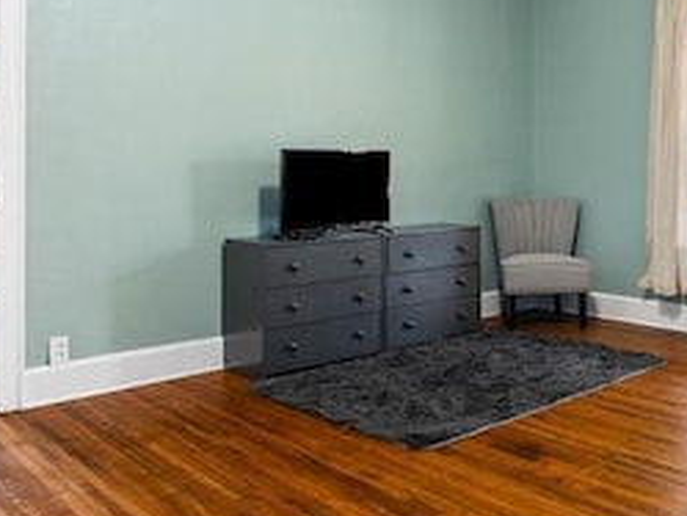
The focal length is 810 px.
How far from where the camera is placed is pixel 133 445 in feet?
11.6

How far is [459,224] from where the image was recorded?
5.50 m

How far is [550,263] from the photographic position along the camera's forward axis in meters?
5.35

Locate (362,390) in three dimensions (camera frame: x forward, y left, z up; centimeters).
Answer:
(407, -12, -62)

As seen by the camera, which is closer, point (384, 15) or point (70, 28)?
point (70, 28)

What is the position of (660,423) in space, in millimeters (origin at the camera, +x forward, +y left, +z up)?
(3434, -1371, -711)

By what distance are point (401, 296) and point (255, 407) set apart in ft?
3.99

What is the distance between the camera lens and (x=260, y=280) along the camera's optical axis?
170 inches

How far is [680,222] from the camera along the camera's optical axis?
493 centimetres

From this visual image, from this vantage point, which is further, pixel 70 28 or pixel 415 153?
pixel 415 153

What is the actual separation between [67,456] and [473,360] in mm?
2039

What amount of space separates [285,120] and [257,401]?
1663mm

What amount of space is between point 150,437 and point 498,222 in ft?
9.63

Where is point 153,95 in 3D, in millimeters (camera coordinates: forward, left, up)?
(4314, 940, 848)

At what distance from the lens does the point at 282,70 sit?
4778mm

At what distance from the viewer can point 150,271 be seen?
14.4 feet

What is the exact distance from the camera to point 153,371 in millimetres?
4426

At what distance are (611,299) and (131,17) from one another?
354 cm

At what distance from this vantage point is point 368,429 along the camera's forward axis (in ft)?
11.6

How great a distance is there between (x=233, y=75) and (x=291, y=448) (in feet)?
7.05
